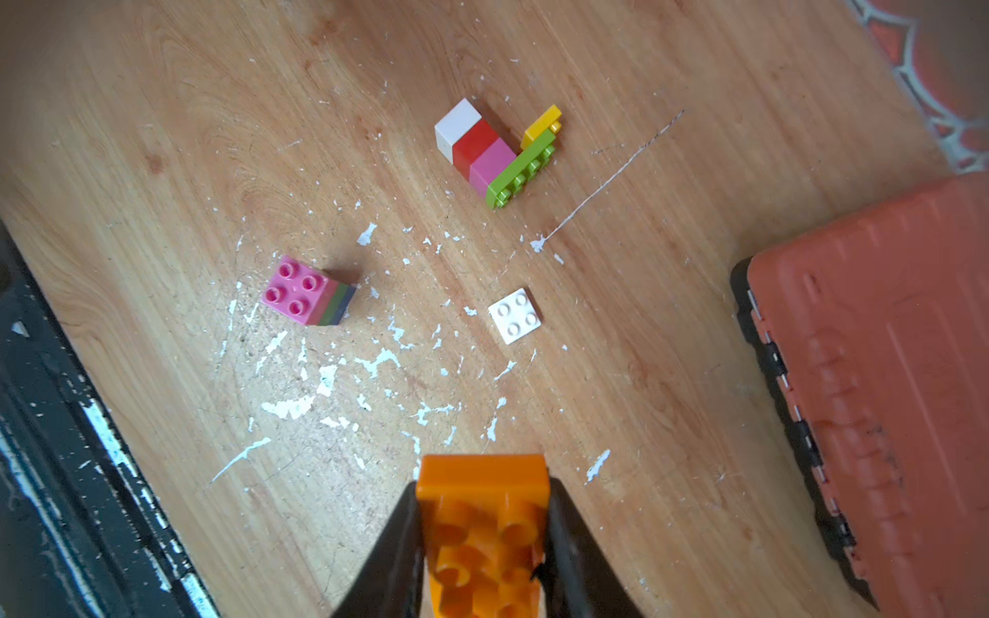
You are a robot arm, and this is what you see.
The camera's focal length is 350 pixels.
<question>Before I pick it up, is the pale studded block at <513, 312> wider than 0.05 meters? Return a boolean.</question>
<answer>False</answer>
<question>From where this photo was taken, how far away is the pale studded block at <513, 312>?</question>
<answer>Approximately 0.278 meters.</answer>
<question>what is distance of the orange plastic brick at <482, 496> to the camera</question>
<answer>Approximately 0.081 meters.</answer>
